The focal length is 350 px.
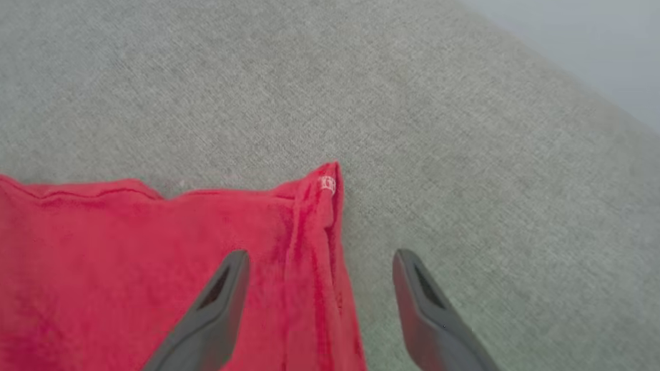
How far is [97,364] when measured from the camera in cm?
12.7

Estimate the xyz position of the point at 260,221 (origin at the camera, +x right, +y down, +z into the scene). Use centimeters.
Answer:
(-3.0, 1.5, 15.0)

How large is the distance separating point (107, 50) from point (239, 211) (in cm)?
14.5

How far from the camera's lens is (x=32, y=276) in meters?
0.14

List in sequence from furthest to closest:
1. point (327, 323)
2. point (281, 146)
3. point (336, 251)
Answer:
point (281, 146)
point (336, 251)
point (327, 323)

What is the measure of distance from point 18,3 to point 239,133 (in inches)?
7.95

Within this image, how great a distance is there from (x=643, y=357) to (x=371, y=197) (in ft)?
0.42

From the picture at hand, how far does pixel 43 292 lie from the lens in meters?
0.14

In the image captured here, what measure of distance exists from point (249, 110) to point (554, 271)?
16.4 centimetres

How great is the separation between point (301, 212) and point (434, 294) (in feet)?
0.26

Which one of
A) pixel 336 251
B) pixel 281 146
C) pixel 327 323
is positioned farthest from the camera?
pixel 281 146

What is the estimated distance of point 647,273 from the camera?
0.527ft

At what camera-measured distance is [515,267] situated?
158 mm

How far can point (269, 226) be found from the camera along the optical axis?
0.15 m

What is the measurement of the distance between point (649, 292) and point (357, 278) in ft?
0.42

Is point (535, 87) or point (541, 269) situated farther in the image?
point (535, 87)

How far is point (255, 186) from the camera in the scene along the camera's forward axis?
6.69 inches

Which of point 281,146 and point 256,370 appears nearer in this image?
point 256,370

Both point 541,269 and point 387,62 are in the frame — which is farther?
point 387,62

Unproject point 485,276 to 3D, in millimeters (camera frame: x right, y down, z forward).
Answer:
(67, 40, 155)

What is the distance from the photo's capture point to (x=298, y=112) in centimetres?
18.8

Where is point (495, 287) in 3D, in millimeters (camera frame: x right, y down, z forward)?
(70, 44, 154)

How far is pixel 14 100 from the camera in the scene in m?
0.20
